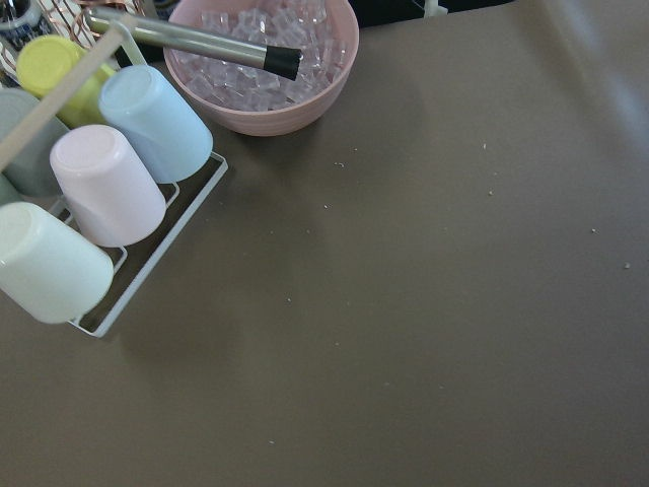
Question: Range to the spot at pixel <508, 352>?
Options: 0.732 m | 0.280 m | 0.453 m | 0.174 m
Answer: 0.453 m

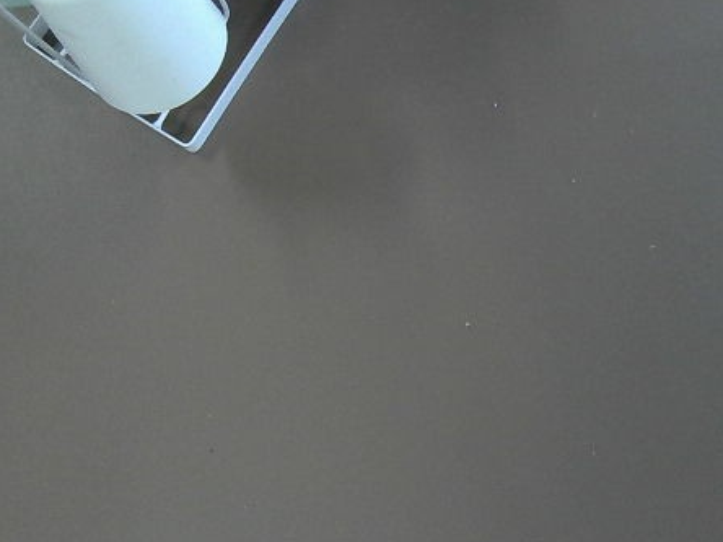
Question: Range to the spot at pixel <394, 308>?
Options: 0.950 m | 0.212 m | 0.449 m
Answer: 0.449 m

